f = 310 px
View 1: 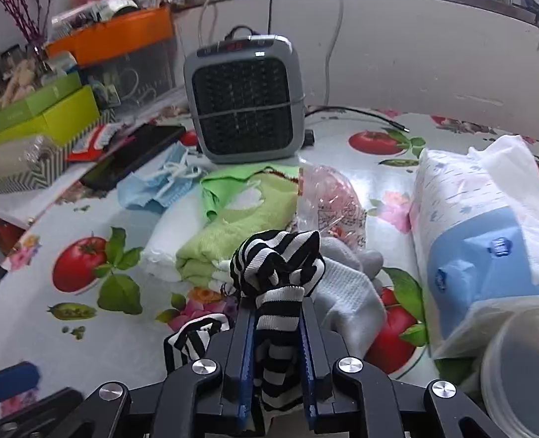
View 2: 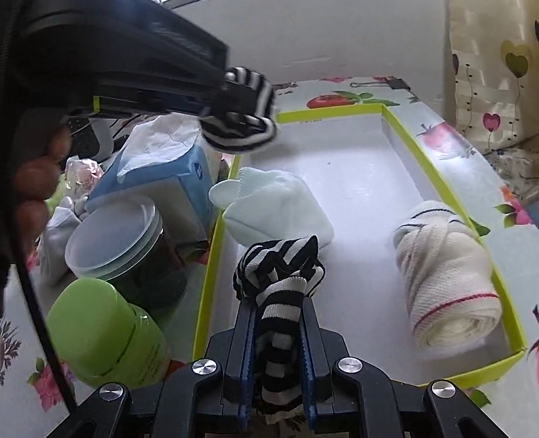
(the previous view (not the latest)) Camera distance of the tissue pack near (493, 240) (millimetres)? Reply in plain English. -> The tissue pack near (493, 240) appears at a camera distance of 120 mm.
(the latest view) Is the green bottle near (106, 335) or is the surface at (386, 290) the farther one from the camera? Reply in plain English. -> Comparing the surface at (386, 290) and the green bottle near (106, 335), the more distant object is the surface at (386, 290).
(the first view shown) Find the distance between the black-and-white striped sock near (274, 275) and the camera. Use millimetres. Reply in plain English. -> The black-and-white striped sock near (274, 275) lies at roughly 119 mm from the camera.
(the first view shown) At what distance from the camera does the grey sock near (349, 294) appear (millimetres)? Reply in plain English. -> The grey sock near (349, 294) is at a depth of 138 mm.
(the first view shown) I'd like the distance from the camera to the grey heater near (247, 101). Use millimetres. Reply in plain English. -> The camera sees the grey heater near (247, 101) at a depth of 282 mm.
